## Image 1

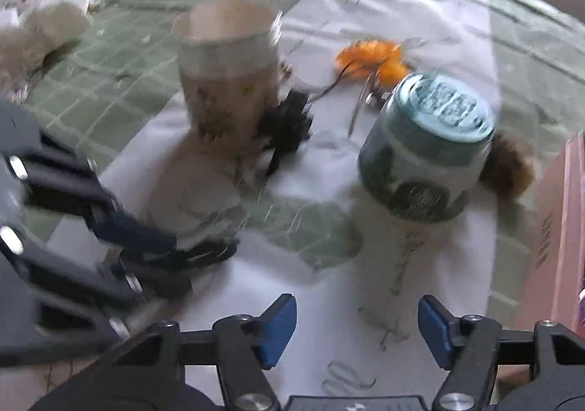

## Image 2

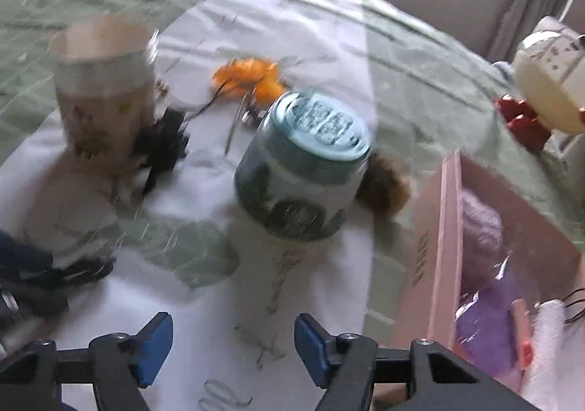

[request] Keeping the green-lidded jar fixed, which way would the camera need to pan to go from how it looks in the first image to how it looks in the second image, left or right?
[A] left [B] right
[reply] [B] right
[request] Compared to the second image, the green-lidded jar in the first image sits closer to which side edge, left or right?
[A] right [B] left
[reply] [A] right
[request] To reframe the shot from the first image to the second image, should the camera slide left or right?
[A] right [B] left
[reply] [A] right
